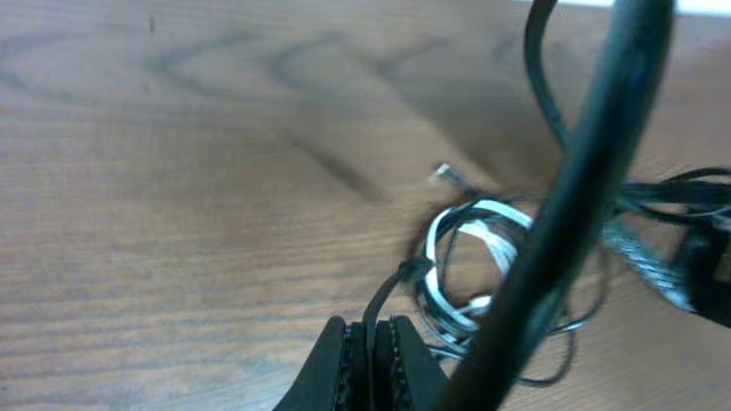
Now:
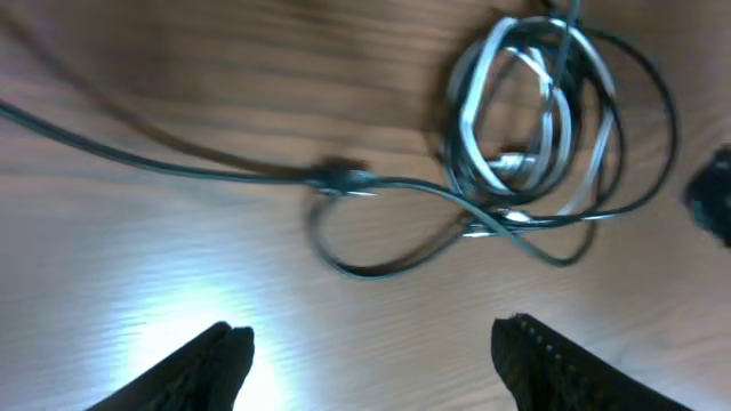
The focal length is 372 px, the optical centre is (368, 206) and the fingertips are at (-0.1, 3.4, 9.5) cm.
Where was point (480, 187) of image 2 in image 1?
[459, 329]
